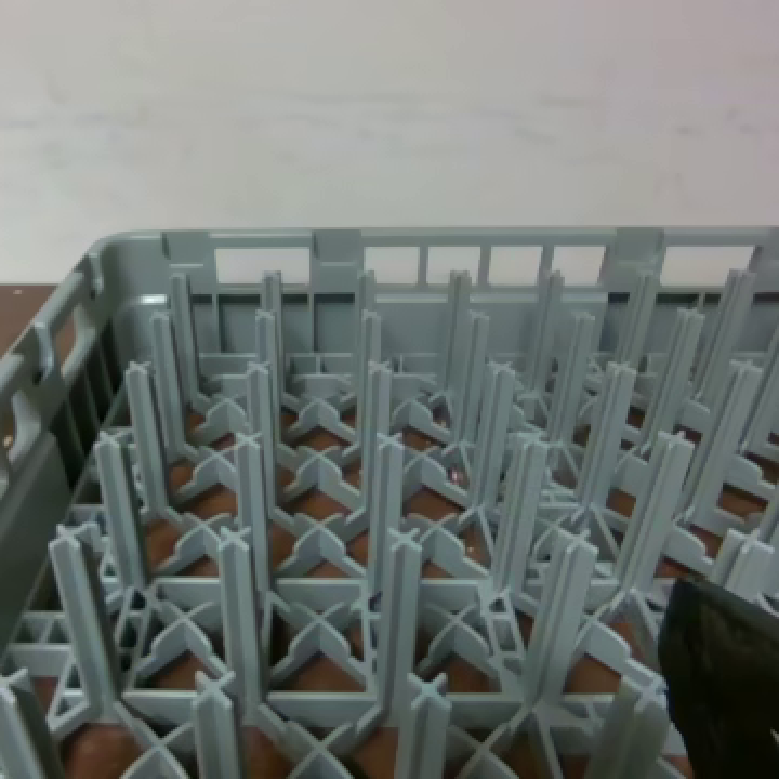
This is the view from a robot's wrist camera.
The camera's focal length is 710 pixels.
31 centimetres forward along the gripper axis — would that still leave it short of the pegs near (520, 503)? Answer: nope
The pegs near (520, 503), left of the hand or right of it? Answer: right
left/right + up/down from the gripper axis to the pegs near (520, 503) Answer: 8.8 centimetres right / 9.0 centimetres down
